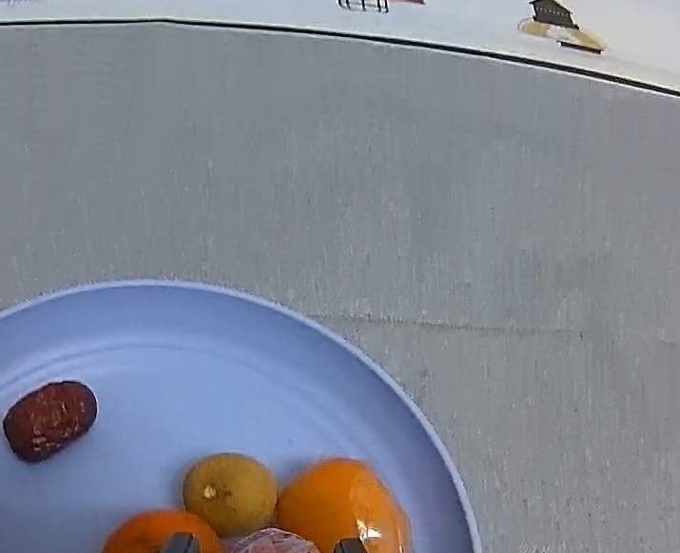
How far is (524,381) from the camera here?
27.6cm

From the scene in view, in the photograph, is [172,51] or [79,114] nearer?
[79,114]

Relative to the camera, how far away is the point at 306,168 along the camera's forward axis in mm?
333

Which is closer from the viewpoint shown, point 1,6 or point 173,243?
point 173,243

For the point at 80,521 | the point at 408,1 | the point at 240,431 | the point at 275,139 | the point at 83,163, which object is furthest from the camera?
the point at 408,1

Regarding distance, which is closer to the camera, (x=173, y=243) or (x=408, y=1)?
(x=173, y=243)

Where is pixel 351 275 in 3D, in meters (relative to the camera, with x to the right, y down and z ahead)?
(0.005, 0.000, 0.296)

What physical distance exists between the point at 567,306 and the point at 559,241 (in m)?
0.04

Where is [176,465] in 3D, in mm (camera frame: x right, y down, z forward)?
(-54, 62, 224)

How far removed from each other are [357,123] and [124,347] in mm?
179

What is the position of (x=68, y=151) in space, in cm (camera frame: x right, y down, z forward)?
(-12.6, -6.2, 31.8)

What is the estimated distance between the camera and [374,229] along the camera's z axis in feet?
1.03

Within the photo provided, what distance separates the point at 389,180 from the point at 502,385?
11.5cm

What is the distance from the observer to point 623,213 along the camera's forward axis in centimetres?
35.6

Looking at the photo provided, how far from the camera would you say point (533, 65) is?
0.43 metres

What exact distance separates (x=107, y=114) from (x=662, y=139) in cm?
32.4

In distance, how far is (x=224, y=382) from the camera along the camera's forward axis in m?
0.24

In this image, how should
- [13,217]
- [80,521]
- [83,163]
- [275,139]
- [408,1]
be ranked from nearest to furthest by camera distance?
[80,521], [13,217], [83,163], [275,139], [408,1]

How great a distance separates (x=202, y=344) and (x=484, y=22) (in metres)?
0.32

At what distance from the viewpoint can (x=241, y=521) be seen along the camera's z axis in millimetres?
198

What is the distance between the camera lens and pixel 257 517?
0.658 feet

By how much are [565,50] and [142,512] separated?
39.9 cm

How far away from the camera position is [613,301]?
0.31 meters
